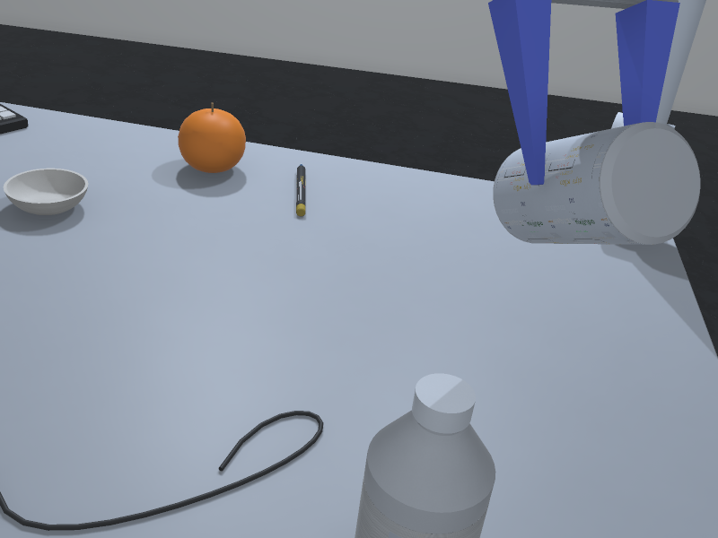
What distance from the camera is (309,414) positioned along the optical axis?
1.940 ft

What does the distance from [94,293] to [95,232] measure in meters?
0.11

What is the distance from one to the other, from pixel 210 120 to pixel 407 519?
60.6 centimetres

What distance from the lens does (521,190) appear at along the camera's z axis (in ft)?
1.60

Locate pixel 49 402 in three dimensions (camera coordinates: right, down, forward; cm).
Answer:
(-22.6, 9.7, 57.8)

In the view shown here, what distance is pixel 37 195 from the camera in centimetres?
83.3

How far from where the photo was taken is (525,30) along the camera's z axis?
448 mm

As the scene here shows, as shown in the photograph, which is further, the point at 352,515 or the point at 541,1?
the point at 352,515

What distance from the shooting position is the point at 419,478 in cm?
38.8

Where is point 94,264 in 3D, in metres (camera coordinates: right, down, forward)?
(-0.247, -0.005, 0.741)

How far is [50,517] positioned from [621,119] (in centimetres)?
67.5

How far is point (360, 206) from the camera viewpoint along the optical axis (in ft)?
2.94

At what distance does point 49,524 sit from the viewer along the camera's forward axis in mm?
483

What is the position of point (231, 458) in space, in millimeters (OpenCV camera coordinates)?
(-88, 131, 546)

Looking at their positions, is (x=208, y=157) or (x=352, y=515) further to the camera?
(x=208, y=157)

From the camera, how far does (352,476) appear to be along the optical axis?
0.55m

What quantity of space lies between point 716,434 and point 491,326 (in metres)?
0.20

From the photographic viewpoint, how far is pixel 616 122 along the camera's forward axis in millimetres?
852

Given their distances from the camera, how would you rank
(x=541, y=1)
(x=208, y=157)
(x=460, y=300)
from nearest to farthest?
(x=541, y=1)
(x=460, y=300)
(x=208, y=157)

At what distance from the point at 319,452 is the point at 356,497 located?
1.87 inches

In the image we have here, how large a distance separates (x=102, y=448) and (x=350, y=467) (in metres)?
0.17

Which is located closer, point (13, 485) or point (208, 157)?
point (13, 485)

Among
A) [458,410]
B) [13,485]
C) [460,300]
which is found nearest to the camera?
[458,410]
